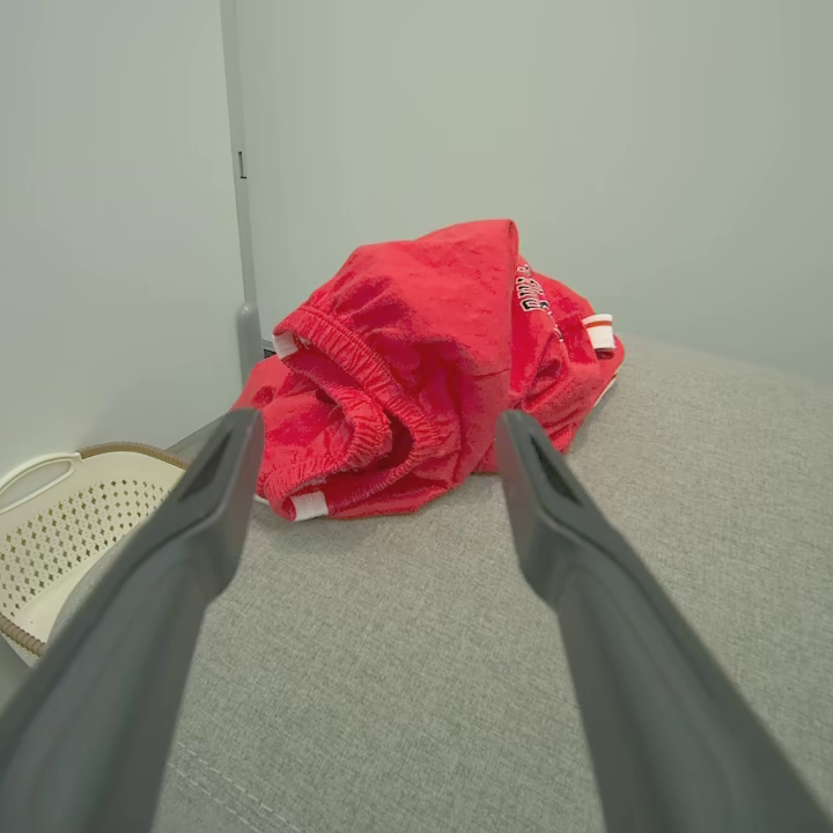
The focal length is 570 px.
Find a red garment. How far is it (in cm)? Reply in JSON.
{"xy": [436, 339], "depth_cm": 26.2}
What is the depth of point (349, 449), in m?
0.26
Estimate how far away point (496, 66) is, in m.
0.74
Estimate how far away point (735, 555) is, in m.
0.27
